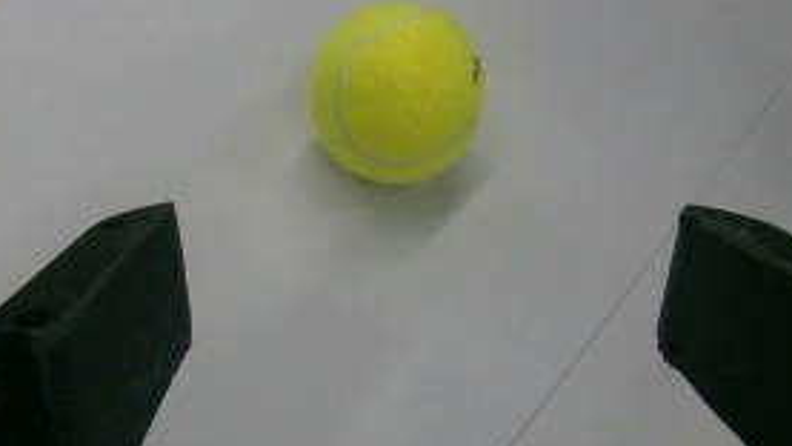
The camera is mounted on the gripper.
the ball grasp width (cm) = 6.4
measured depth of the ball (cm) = 20.7
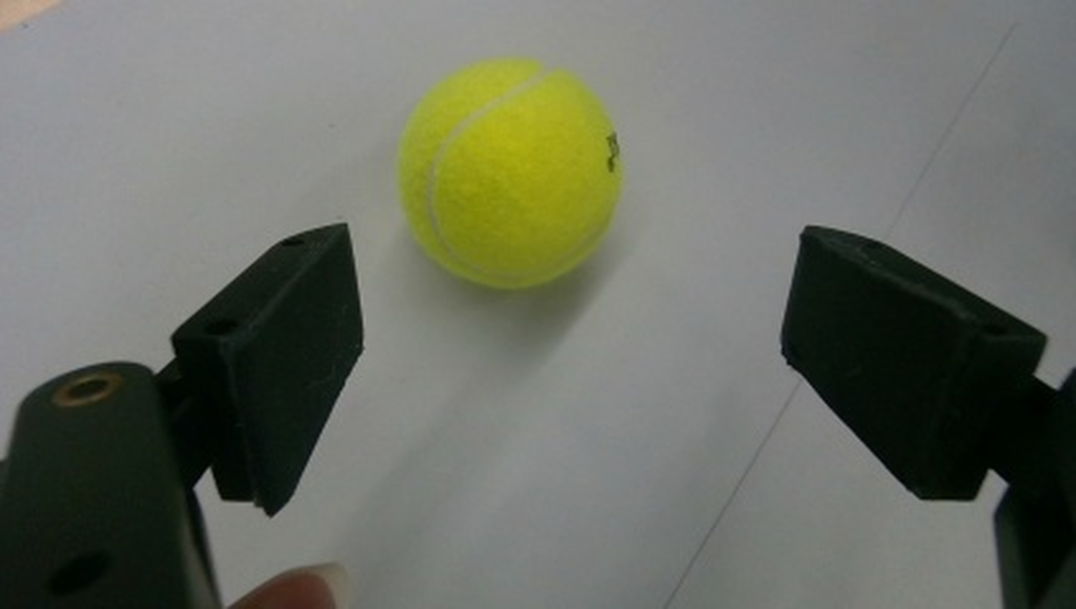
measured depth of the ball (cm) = 13.4
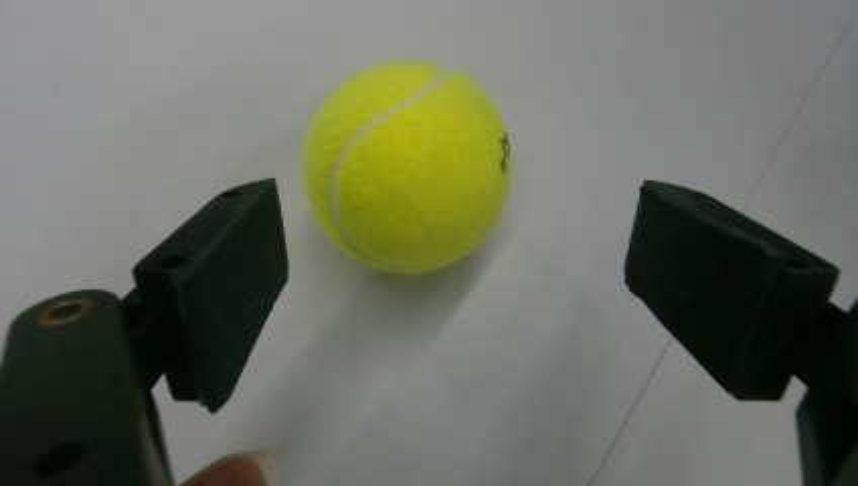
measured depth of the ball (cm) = 11.2
